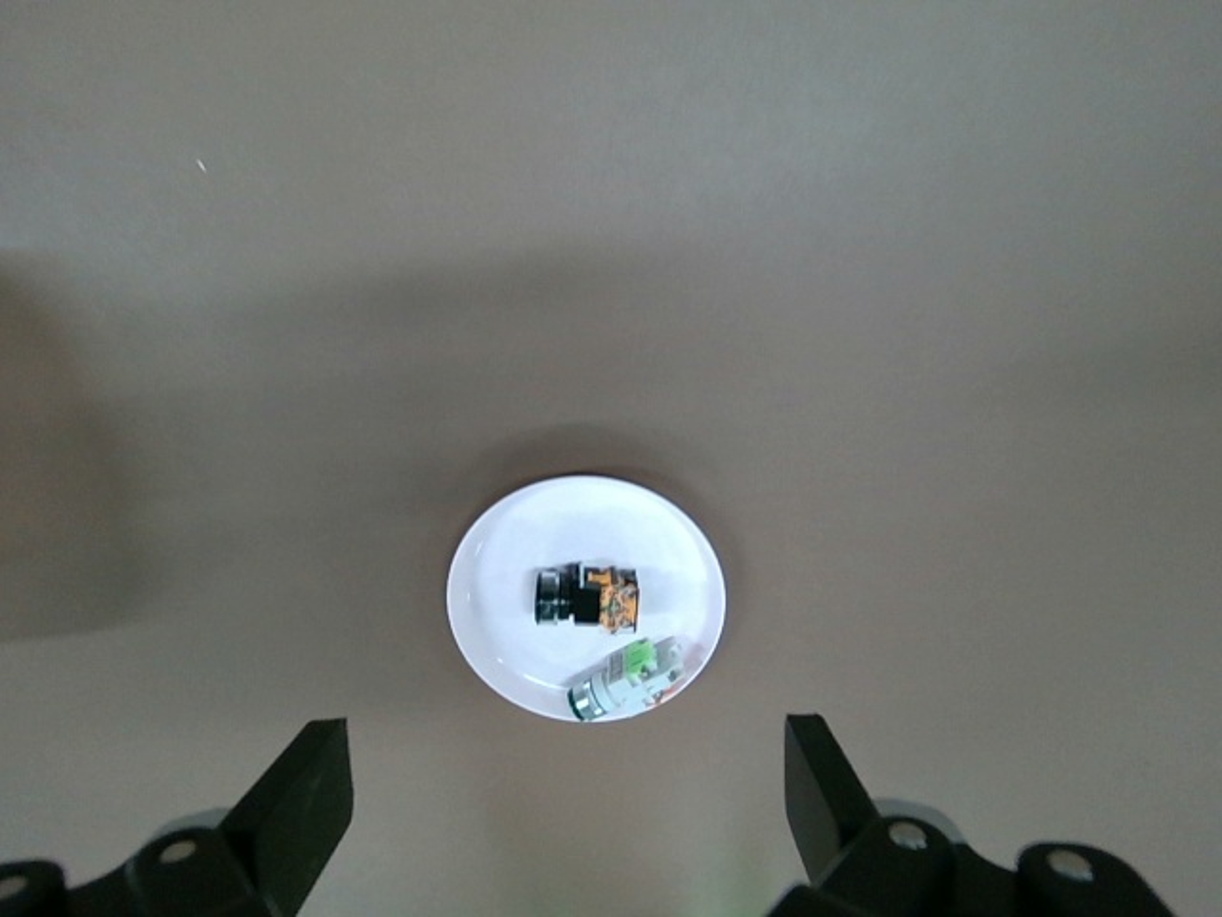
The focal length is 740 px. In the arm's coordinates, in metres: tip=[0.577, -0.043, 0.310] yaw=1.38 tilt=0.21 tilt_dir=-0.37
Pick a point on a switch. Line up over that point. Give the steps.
Switch: pixel (625, 681)
Where the gripper would land: (611, 399)
Offset right in the image ≈ 0.008 m
Offset up in the image ≈ -0.182 m
Image right, in the arm's axes = (cos(yaw), sin(yaw)) = (cos(1.38), sin(1.38)) = (0.190, 0.982)
Image up, in the arm's axes = (-sin(yaw), cos(yaw)) = (-0.982, 0.190)
Move = offset right × image right + offset up × image up = 0.008 × (0.190, 0.982) + (-0.182) × (-0.982, 0.190) = (0.180, -0.027) m
New position = tip + move = (0.577, -0.043) + (0.180, -0.027) = (0.757, -0.070) m
Distance to move = √(0.180² + (-0.027)²) = 0.182 m
Lined up before the move (within 0.02 m)? 0.182 ≥ 0.02, so no
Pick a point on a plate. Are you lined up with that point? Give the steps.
Plate: pixel (501, 575)
Where the gripper would land: (611, 399)
Offset right in the image ≈ -0.076 m
Offset up in the image ≈ -0.120 m
Image right, in the arm's axes = (cos(yaw), sin(yaw)) = (cos(1.38), sin(1.38)) = (0.190, 0.982)
Image up, in the arm's axes = (-sin(yaw), cos(yaw)) = (-0.982, 0.190)
Move = offset right × image right + offset up × image up = -0.076 × (0.190, 0.982) + (-0.120) × (-0.982, 0.190) = (0.103, -0.097) m
New position = tip + move = (0.577, -0.043) + (0.103, -0.097) = (0.680, -0.140) m
Distance to move = √(0.103² + (-0.097)²) = 0.141 m
Lined up (within 0.02 m)? 0.141 ≥ 0.02, so no
